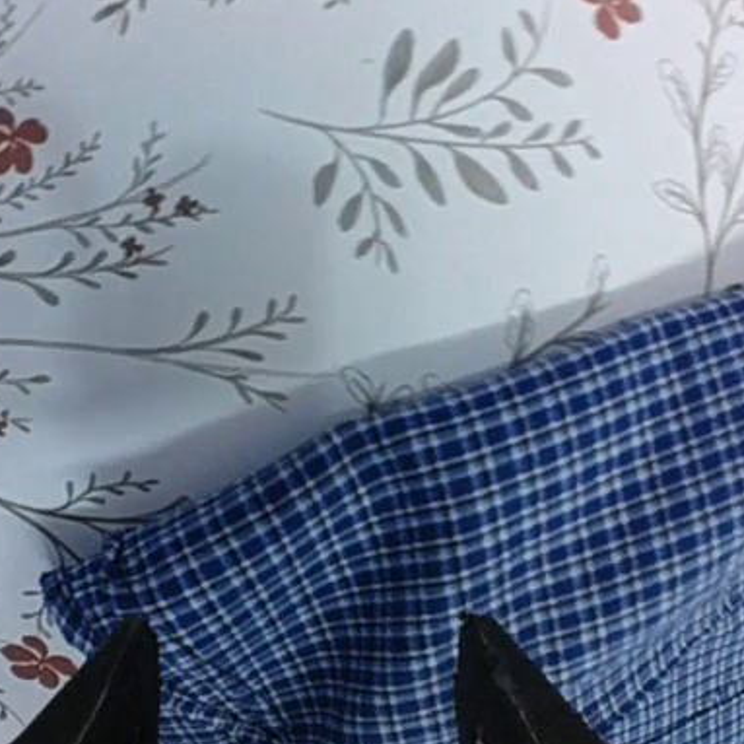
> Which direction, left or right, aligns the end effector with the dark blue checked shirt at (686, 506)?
right
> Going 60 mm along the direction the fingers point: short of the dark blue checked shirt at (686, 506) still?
no
